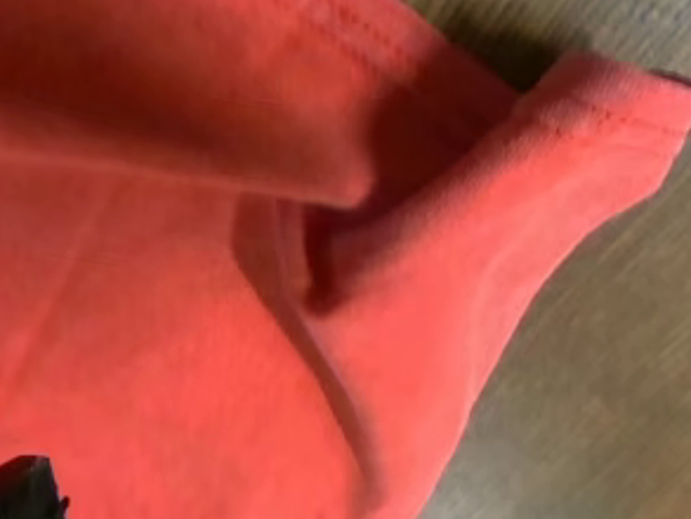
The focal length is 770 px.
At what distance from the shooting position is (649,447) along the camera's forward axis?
8.63 inches

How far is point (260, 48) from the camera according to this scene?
0.150 metres

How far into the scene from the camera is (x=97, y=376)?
0.655 feet

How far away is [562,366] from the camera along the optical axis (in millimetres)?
200

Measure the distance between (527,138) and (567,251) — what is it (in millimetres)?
39

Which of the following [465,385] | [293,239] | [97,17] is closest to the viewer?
[97,17]

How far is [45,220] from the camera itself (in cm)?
17.3

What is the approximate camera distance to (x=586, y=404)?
0.208m

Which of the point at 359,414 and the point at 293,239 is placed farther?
the point at 359,414

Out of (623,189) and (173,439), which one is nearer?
(623,189)

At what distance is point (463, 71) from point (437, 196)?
0.087 ft

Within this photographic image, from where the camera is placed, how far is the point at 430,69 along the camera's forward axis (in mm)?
152

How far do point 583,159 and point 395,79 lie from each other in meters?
0.042

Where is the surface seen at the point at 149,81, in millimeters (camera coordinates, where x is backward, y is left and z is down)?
(-154, 38, -35)

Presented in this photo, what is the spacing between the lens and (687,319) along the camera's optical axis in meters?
0.191

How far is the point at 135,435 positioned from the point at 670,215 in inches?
5.85

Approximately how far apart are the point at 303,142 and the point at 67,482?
125 millimetres

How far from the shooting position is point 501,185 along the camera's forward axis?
0.155 meters

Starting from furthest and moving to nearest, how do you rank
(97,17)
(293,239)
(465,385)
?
(465,385) > (293,239) > (97,17)

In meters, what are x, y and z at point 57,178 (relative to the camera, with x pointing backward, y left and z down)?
(-0.167, 0.060, -0.017)

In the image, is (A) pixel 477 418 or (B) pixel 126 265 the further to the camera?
(A) pixel 477 418

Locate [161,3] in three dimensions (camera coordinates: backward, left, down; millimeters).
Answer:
(-146, 34, -48)
